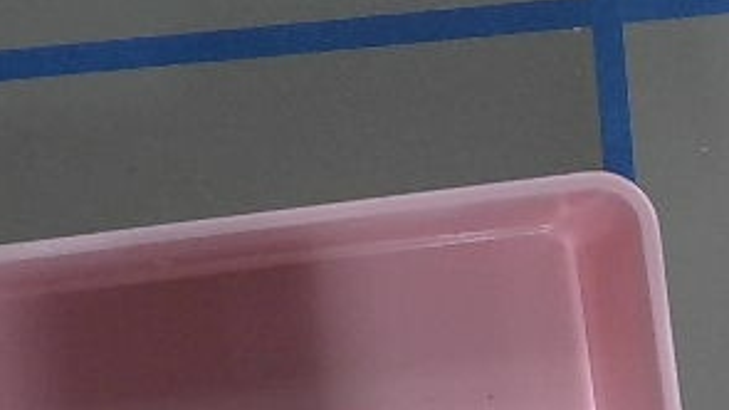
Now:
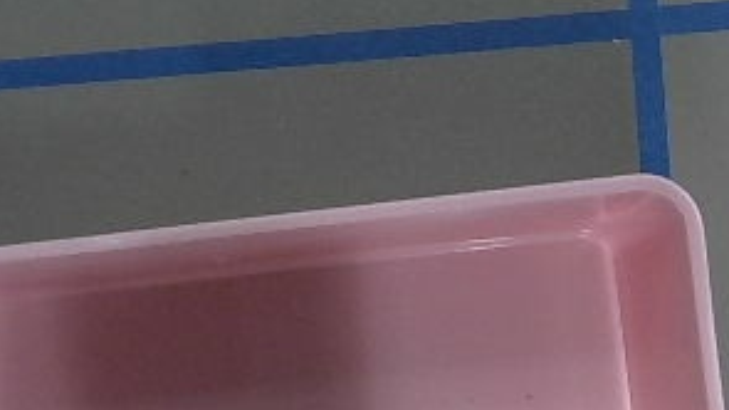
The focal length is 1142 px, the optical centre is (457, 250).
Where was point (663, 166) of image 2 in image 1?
[626, 157]
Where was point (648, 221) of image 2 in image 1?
[606, 218]
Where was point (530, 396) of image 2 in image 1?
[493, 394]
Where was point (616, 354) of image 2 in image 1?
[581, 350]
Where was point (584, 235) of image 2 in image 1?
[546, 231]
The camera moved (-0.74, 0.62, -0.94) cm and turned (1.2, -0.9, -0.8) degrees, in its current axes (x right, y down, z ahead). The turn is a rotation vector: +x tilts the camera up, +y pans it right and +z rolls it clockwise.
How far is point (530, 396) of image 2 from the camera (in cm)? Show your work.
In image 1: (493, 394)
Lens distortion: small
Without the rotation = (493, 394) rotated by (-1.2, 0.9, 0.8) degrees = (509, 419)
Disparity in y = 419 - 396 = 23 px
Pixels from centre = 419 - 250 = 169 px
Depth = (focal length * move down - pixels from centre * move ahead) / disparity = (1142 * 0.62 - 169 * (-0.94)) / 23 = (708.04 - (-158.86)) / 23 = 866.9 / 23 = 37.7 cm
